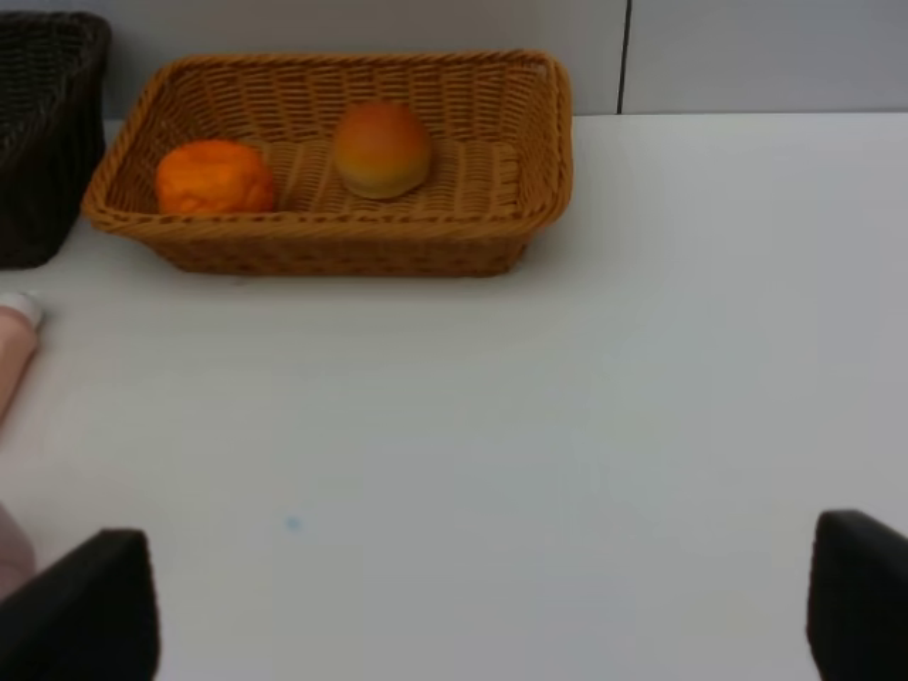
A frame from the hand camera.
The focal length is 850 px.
The tan basket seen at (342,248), left of the hand or right of it? Return JSON.
=> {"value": "left"}
Report the distance the tan basket lies ahead of the fingertips along the gripper's heading. Report lengths in centimeters. Return JSON.
=> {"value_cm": 39.8}
